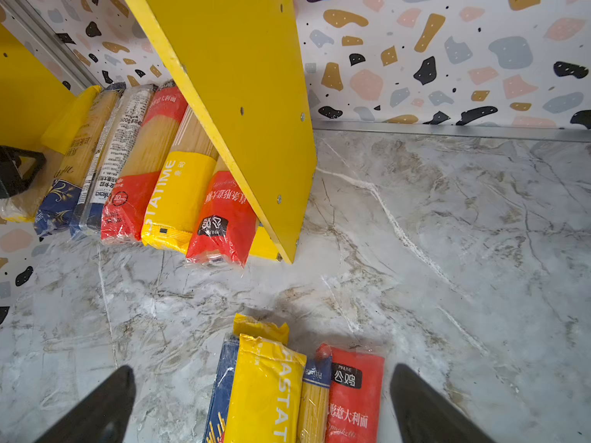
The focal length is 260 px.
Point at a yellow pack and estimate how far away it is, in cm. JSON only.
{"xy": [267, 382], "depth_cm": 30.4}
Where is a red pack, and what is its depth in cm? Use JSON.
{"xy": [223, 234], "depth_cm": 27.8}
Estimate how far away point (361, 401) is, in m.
0.308
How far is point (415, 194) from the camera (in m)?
0.426
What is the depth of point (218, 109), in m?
0.185
